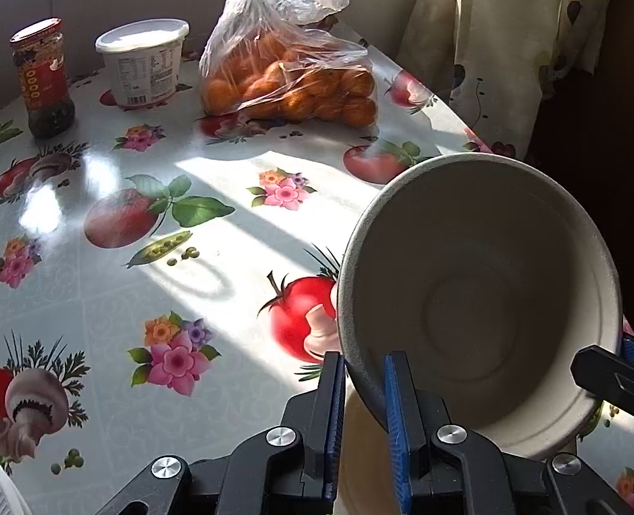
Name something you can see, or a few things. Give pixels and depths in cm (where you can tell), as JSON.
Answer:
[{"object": "curtain", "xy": [510, 0], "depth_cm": 40.5}, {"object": "beige paper bowl", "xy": [485, 304], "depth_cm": 17.2}, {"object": "white tub", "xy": [145, 61], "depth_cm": 35.1}, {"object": "table", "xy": [78, 298], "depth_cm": 23.1}, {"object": "sauce jar", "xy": [42, 79]}]

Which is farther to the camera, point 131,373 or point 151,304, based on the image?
point 151,304

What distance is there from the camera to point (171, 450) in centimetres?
18.0

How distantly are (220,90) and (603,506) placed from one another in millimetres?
422

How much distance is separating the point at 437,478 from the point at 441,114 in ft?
1.407

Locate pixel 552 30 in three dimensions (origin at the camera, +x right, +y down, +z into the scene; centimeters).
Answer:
(34.2, -35.2, 40.6)

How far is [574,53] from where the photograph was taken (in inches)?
26.60

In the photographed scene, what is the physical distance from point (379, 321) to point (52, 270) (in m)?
0.254

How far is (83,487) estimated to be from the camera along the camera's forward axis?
15.4 centimetres

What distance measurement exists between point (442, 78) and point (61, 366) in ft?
2.538

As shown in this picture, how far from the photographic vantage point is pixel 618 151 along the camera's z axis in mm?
690

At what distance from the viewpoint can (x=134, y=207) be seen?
0.957 feet

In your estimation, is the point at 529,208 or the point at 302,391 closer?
the point at 529,208

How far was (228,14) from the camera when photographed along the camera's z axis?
33.1 centimetres

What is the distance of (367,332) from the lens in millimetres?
142

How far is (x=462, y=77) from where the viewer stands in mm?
504

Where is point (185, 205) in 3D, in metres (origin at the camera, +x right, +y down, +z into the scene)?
(-0.111, -0.044, 0.300)

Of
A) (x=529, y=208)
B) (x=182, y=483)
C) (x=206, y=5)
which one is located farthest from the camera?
(x=206, y=5)
